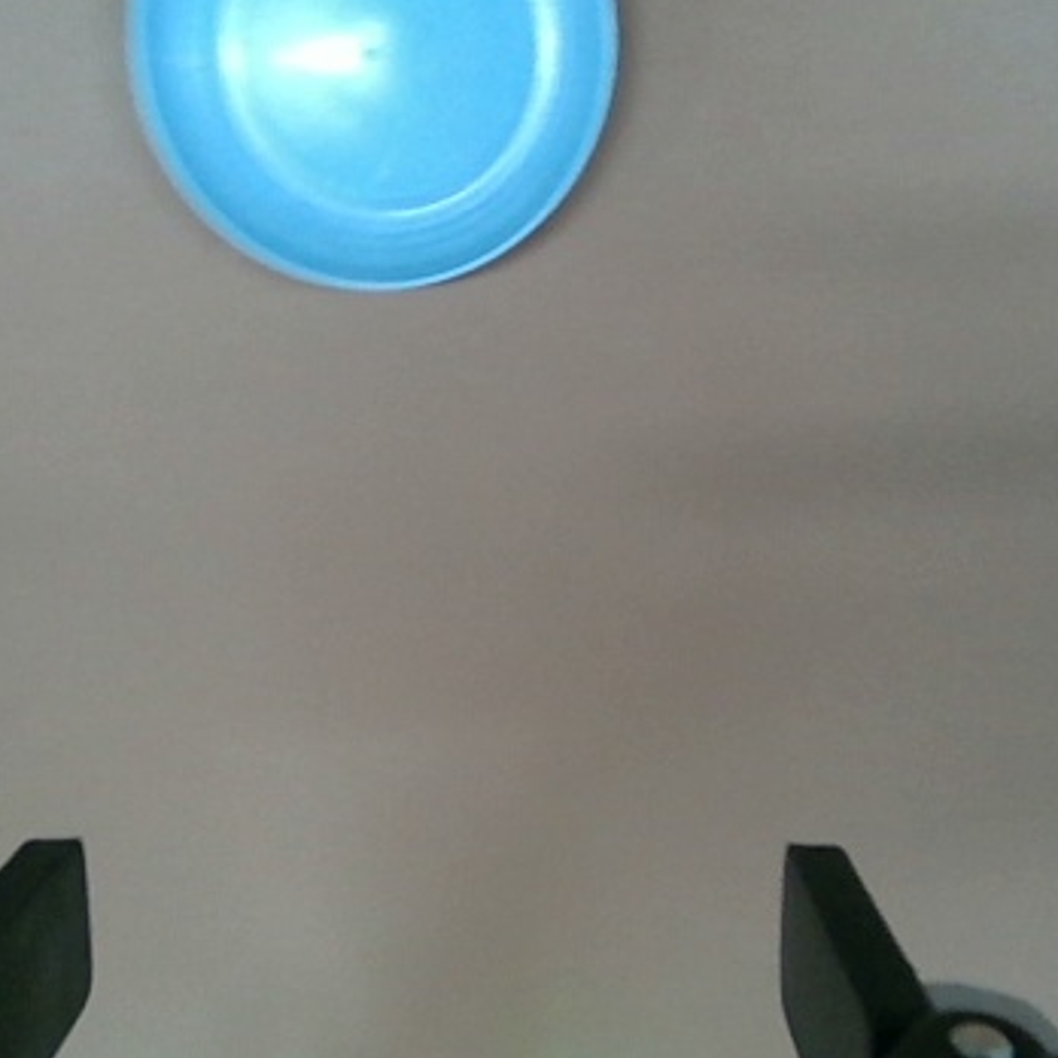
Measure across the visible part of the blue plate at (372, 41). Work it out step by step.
Actual size ≈ 20.1 cm
Edge pixels: (129, 34), (615, 34)
Size in the image = 615 − 129 = 486 px
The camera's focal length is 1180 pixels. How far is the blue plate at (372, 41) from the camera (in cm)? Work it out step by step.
Distance = focal length × actual size ÷ size in the image = 1180 × 20.1 ÷ 486 = 48.8 cm
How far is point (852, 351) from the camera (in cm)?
53.9
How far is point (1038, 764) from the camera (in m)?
0.595
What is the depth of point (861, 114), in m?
0.511
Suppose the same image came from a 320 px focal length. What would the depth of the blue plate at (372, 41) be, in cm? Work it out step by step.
Distance = focal length × actual size ÷ size in the image = 320 × 20.1 ÷ 486 = 13.2 cm
